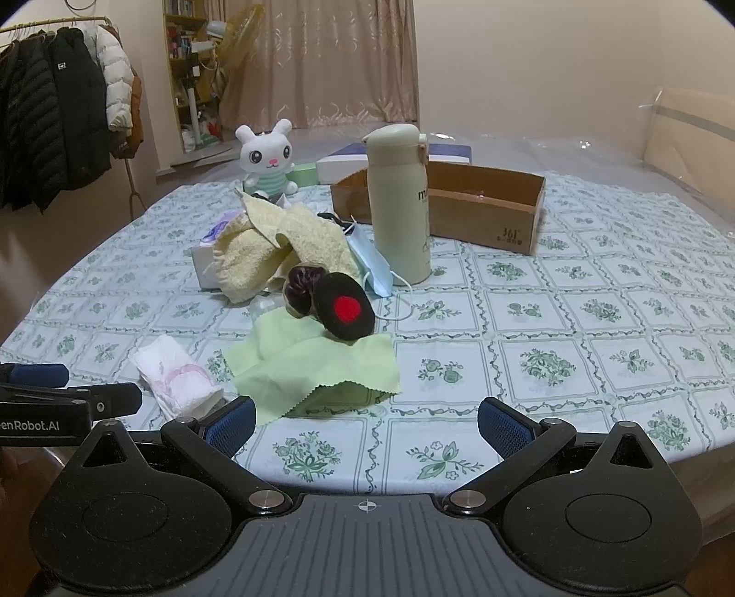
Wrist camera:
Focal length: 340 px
Question: Not the pixel distance, the real one: how far is point 309,343 from the green cloth seen at 317,363? Tell me briefly.
Answer: The distance is about 3.0 centimeters.

Question: Judging from the image, how far is point 286,32 from point 189,140? Tell me briefly.
Answer: Roughly 98.7 centimeters in a straight line.

Question: What is the direct line distance between point 381,390 and point 387,185? Tell me briefly.
Answer: About 21.3 centimeters apart.

Question: Does the camera see point 189,140 at a greater distance than the green cloth seen at 317,363? Answer yes or no.
Answer: Yes

Question: Depth-wise, point 381,390 or point 387,185: which comes first? Tell me briefly.
Answer: Going with point 381,390.

Question: distance camera point 286,32
Tell me briefly.
Answer: I'd say 166.5 centimeters.

Question: Let me know the depth of point 451,156. Tell me briefly.
Answer: Roughly 73.1 centimeters.

